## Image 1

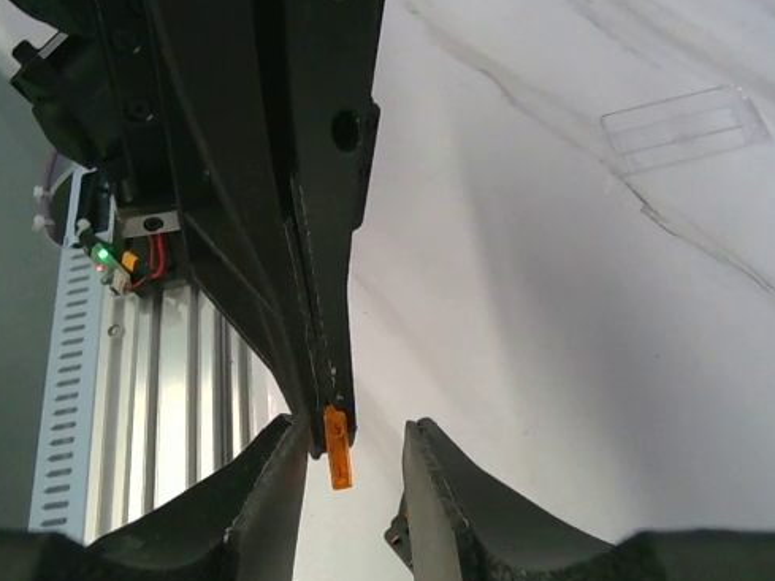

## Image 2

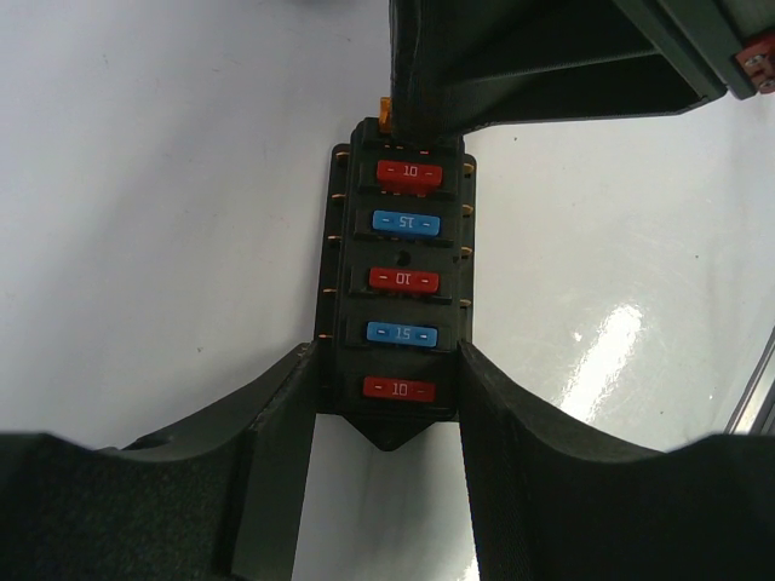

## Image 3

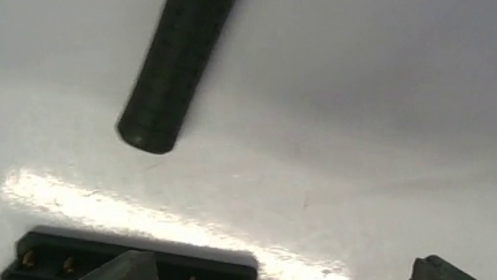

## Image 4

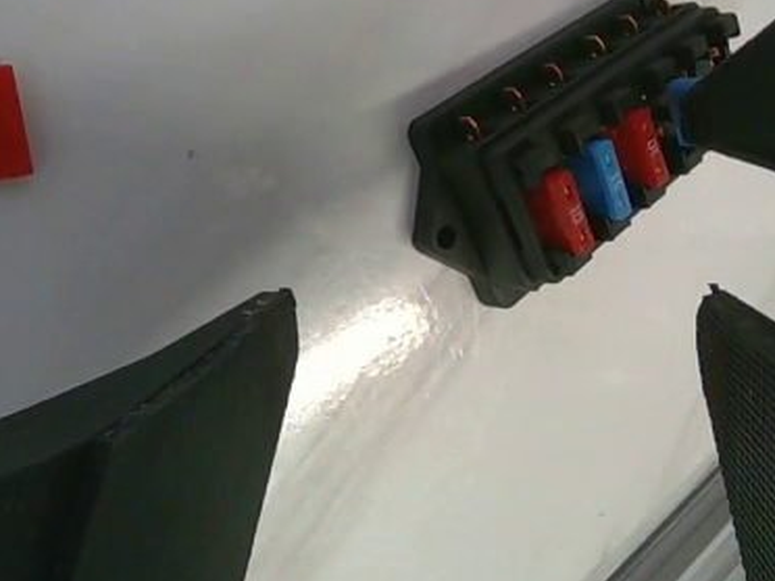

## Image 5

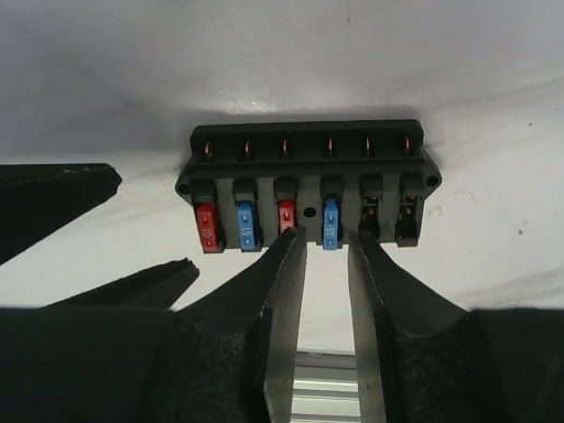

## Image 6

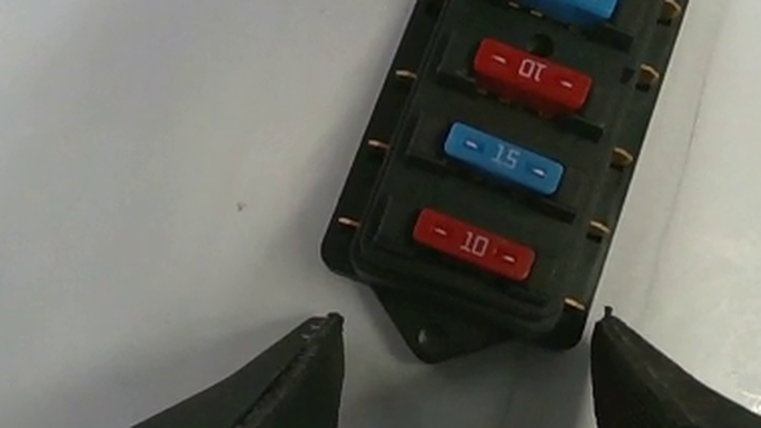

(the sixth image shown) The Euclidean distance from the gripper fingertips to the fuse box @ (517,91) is 0.05 meters.
